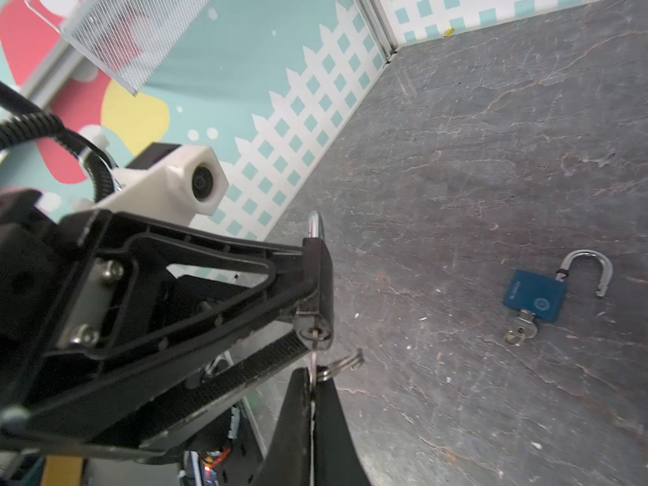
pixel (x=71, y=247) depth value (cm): 8.6
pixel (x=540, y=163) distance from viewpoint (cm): 31.6
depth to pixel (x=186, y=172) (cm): 14.3
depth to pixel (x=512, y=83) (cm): 38.9
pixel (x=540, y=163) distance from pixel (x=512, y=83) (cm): 14.9
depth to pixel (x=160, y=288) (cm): 10.2
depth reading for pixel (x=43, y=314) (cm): 7.7
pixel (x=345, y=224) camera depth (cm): 46.4
